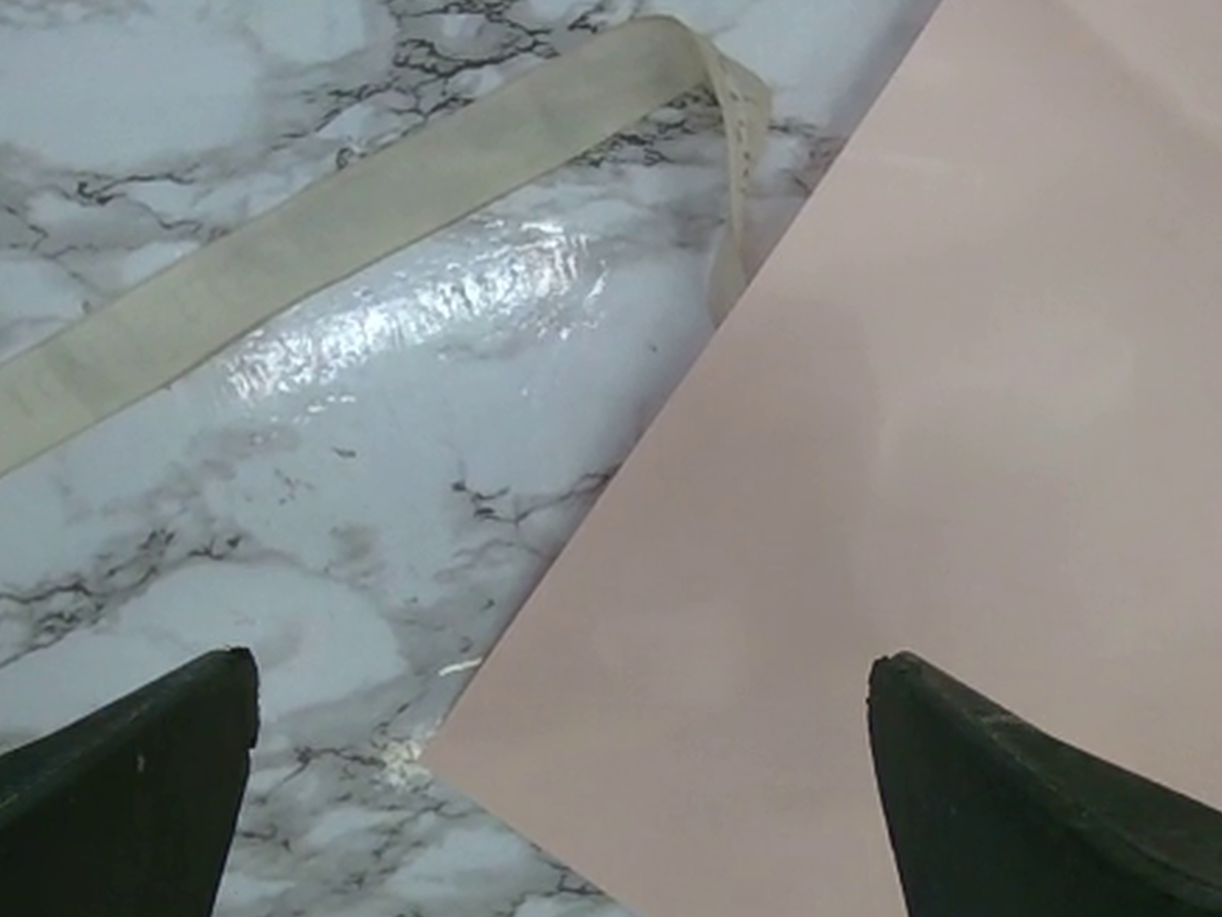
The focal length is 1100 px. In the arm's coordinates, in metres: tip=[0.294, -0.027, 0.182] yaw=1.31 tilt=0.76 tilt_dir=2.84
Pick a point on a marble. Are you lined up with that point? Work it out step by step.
Marble: at (1, 82)
Where the gripper would land, going straight down: (560, 534)
Offset right in the picture ≈ -0.147 m
Offset up in the picture ≈ 0.122 m
Picture right, in the arm's axes = (cos(yaw), sin(yaw)) = (cos(1.31), sin(1.31)) = (0.258, 0.966)
Picture up, in the arm's axes = (-sin(yaw), cos(yaw)) = (-0.966, 0.258)
Move = offset right · picture right + offset up · picture up = -0.147 · (0.258, 0.966) + 0.122 · (-0.966, 0.258) = (-0.156, -0.111) m
Target = tip + move = (0.294, -0.027) + (-0.156, -0.111) = (0.138, -0.138) m
Distance to move = √((-0.156)² + (-0.111)²) = 0.191 m
Lined up (within 0.02 m)? 0.191 ≥ 0.02, so no
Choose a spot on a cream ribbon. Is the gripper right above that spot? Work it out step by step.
Cream ribbon: at (469, 158)
Where the gripper would land, going straight down: (560, 534)
Offset right in the picture ≈ -0.023 m
Offset up in the picture ≈ 0.103 m
Picture right, in the arm's axes = (cos(yaw), sin(yaw)) = (cos(1.31), sin(1.31)) = (0.258, 0.966)
Picture up, in the arm's axes = (-sin(yaw), cos(yaw)) = (-0.966, 0.258)
Move = offset right · picture right + offset up · picture up = -0.023 · (0.258, 0.966) + 0.103 · (-0.966, 0.258) = (-0.105, 0.004) m
Target = tip + move = (0.294, -0.027) + (-0.105, 0.004) = (0.189, -0.023) m
Distance to move = √((-0.105)² + 0.004²) = 0.105 m
Lined up (within 0.02 m)? 0.105 ≥ 0.02, so no
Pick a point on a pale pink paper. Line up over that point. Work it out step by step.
Pale pink paper: at (1091, 410)
Where the gripper would land, going straight down: (560, 534)
Offset right in the picture ≈ 0.152 m
Offset up in the picture ≈ 0.035 m
Picture right, in the arm's axes = (cos(yaw), sin(yaw)) = (cos(1.31), sin(1.31)) = (0.258, 0.966)
Picture up, in the arm's axes = (-sin(yaw), cos(yaw)) = (-0.966, 0.258)
Move = offset right · picture right + offset up · picture up = 0.152 · (0.258, 0.966) + 0.035 · (-0.966, 0.258) = (0.005, 0.156) m
Target = tip + move = (0.294, -0.027) + (0.005, 0.156) = (0.299, 0.129) m
Distance to move = √(0.005² + 0.156²) = 0.156 m
Lined up already (within 0.02 m)? 0.156 ≥ 0.02, so no
